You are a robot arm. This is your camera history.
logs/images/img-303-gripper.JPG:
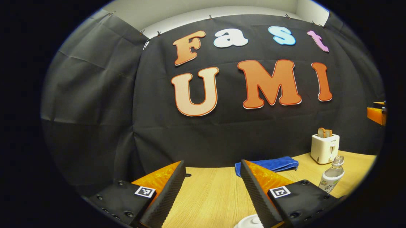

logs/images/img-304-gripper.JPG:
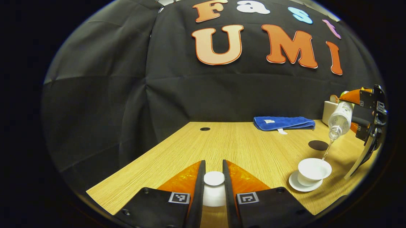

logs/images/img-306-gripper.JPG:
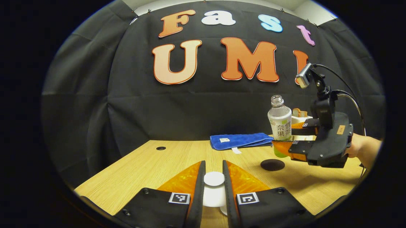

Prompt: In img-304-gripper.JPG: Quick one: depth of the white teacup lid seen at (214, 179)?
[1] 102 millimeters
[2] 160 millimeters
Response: 1

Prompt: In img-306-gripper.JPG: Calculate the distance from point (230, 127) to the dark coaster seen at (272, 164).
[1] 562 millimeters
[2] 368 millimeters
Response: 2

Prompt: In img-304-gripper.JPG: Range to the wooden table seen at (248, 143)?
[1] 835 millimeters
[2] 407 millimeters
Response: 2

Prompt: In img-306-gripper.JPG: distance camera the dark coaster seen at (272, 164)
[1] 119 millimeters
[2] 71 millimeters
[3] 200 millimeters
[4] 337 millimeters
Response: 4

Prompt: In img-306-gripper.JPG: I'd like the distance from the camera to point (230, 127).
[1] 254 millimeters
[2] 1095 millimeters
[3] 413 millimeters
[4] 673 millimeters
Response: 4

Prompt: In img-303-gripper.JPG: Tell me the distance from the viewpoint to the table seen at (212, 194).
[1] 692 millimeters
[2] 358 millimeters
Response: 2

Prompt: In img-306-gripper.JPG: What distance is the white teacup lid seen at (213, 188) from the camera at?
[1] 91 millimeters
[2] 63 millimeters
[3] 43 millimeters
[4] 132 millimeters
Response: 1

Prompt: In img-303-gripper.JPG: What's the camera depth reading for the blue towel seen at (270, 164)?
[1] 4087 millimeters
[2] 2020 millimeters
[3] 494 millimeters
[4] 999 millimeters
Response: 3

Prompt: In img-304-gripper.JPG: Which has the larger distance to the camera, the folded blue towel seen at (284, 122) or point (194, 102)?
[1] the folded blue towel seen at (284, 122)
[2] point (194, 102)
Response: 2

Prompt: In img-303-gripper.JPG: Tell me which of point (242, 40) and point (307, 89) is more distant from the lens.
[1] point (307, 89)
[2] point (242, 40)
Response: 2

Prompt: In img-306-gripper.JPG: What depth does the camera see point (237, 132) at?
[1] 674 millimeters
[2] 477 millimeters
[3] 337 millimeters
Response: 1

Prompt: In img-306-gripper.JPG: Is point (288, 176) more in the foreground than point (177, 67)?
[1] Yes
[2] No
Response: 1

